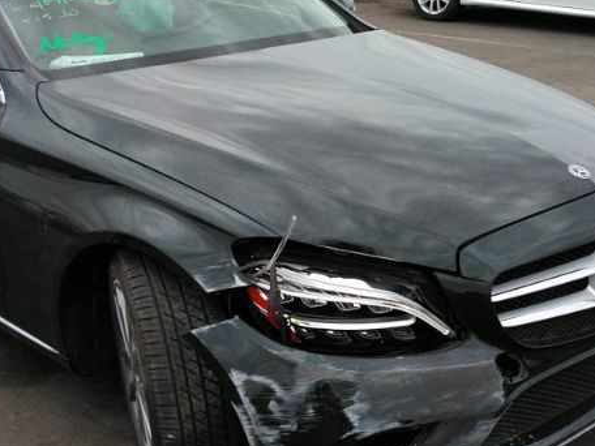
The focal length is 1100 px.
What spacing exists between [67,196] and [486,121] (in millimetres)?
1292

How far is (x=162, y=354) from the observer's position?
9.58 ft

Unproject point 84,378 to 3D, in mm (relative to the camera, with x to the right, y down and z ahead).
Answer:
(-779, 569, 3983)

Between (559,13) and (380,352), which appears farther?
(559,13)

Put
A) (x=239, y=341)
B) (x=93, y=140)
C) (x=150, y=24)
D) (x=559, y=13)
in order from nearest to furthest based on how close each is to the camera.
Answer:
(x=239, y=341)
(x=93, y=140)
(x=150, y=24)
(x=559, y=13)

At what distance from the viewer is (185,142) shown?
122 inches

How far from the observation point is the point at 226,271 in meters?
2.79

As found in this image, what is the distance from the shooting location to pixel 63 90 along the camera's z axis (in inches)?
135

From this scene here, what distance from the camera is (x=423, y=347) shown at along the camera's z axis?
275 centimetres

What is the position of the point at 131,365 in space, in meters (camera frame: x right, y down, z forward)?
(-0.48, 0.41, 3.16)

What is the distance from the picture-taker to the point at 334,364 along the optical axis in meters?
2.68

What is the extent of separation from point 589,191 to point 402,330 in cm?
75

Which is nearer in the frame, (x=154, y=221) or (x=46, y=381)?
(x=154, y=221)

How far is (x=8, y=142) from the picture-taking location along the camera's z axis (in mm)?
3412

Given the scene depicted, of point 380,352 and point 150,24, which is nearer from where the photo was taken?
point 380,352

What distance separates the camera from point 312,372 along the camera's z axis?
2.66 meters

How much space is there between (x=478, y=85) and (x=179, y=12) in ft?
3.73

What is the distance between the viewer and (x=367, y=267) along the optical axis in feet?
9.05

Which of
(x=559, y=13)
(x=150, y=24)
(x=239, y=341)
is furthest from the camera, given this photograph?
(x=559, y=13)

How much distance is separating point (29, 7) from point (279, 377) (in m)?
1.78

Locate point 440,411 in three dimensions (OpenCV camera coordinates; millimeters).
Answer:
(346, 457, 2675)

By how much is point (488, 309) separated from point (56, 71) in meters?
1.64

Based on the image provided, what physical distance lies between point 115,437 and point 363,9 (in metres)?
10.9
